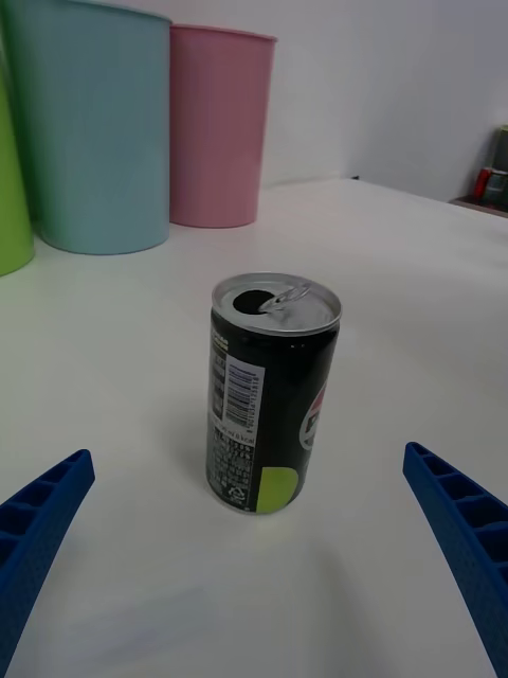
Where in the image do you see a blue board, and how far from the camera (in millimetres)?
Not in frame
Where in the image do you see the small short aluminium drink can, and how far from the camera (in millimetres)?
(x=273, y=391), 159 mm
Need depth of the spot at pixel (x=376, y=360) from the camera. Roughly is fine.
~321 mm
